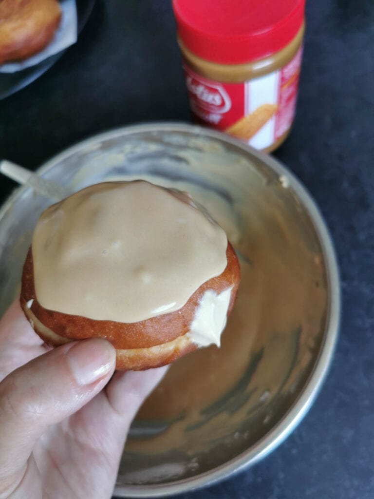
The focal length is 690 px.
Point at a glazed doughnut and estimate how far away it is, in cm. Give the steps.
Position in the image: (150, 326)
Edges: (23, 268), (237, 286)
Apparent span = √((237 - 23)² + (286 - 268)²) = 215 px
True span ≈ 9.7 cm
Distance from the camera = focal length × true span / apparent span = 690 × 9.7 / 215 = 31.1 cm
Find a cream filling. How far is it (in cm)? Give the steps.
Position in the image: (210, 317)
Edges: (199, 346), (229, 287)
Apparent span = √((229 - 199)² + (346 - 287)²) = 66 px
True span ≈ 3.0 cm
Distance from the camera = focal length × true span / apparent span = 690 × 3.0 / 66 = 31.4 cm
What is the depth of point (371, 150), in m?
0.434
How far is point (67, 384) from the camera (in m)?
0.285
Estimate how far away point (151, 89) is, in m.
0.478
